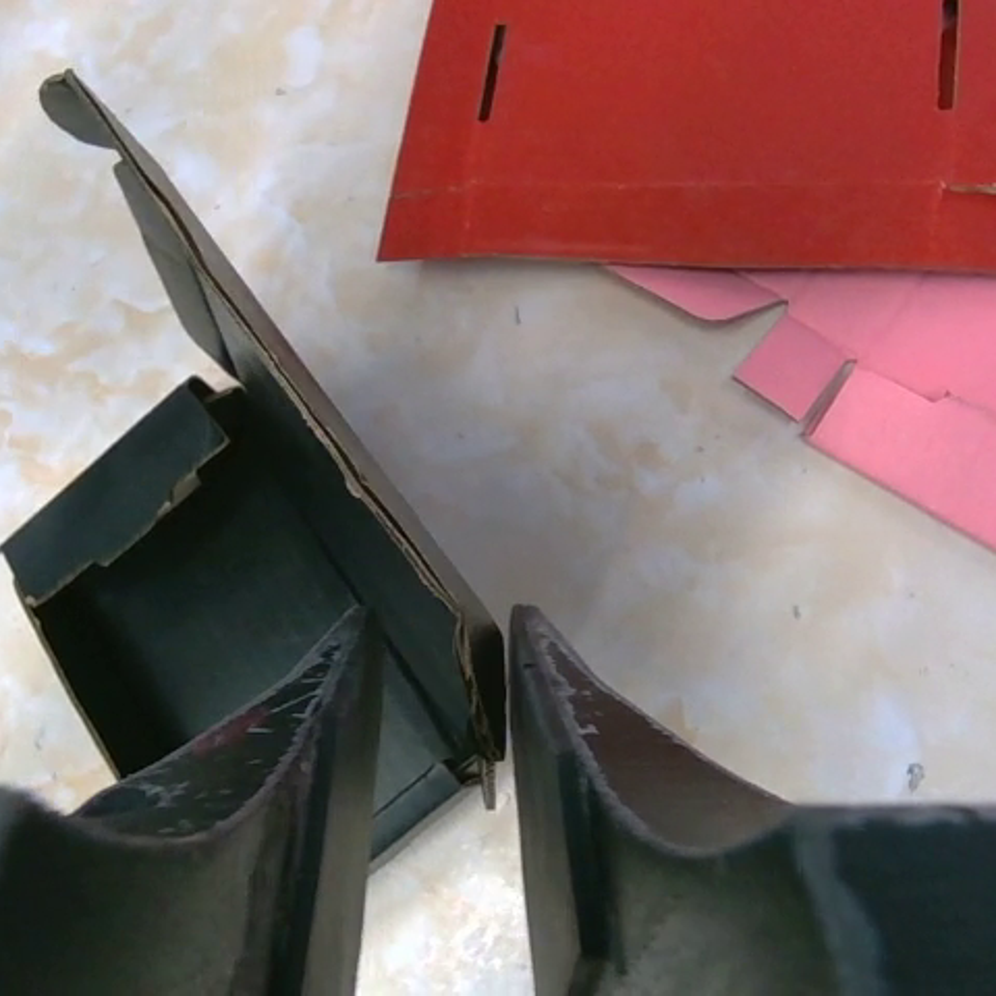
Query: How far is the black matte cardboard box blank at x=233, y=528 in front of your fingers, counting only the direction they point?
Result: Ignoring sideways offset, the black matte cardboard box blank at x=233, y=528 is ahead of the fingertips along the approach axis by 0.083 meters.
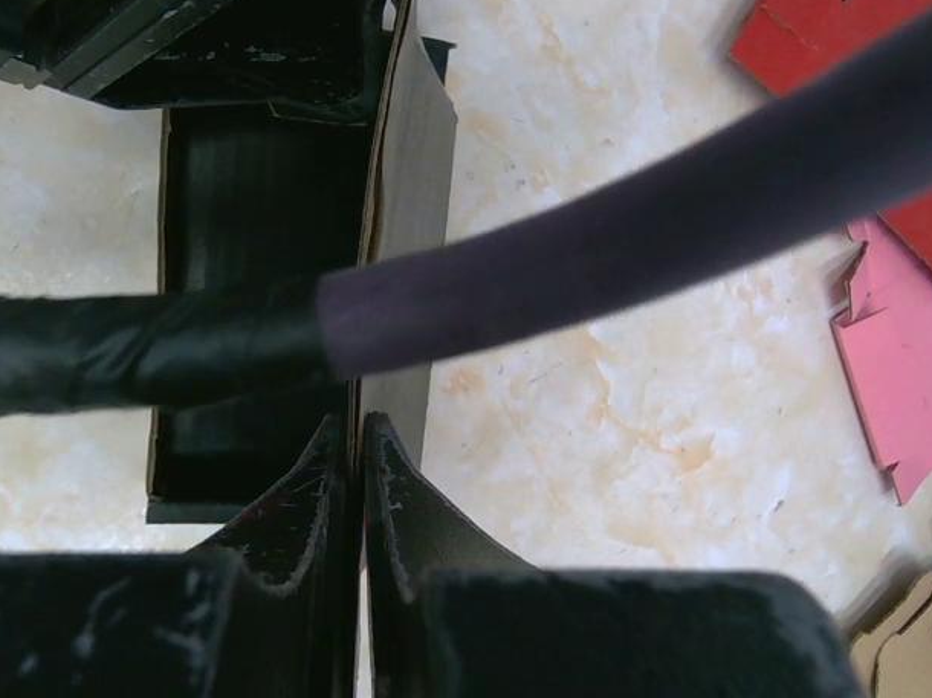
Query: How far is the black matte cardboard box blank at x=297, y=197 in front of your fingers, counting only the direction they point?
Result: Ignoring sideways offset, the black matte cardboard box blank at x=297, y=197 is ahead of the fingertips along the approach axis by 0.086 meters.
